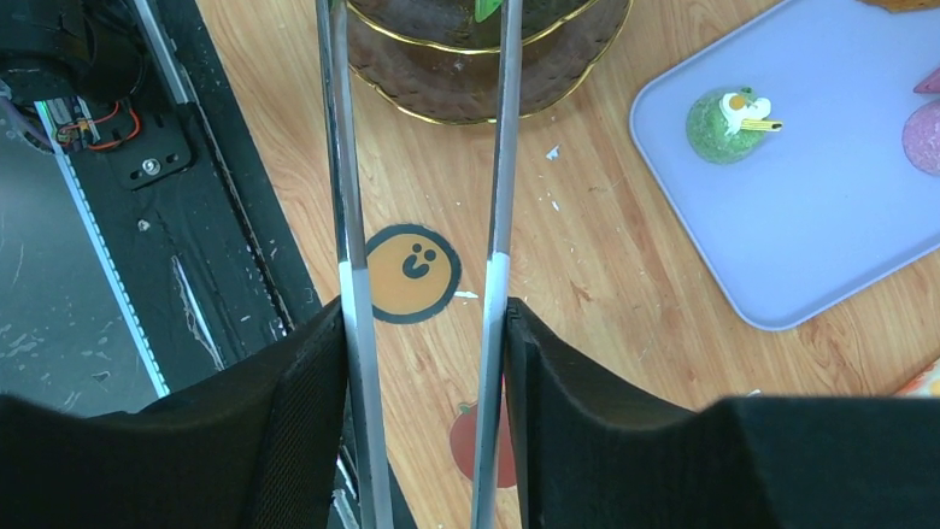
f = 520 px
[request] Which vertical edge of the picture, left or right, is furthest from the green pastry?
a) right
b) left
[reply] b
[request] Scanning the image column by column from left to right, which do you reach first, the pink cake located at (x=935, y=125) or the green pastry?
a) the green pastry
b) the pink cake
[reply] a
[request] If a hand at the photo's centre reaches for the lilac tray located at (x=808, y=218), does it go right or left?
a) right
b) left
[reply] a
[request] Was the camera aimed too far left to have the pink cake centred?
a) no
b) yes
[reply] b
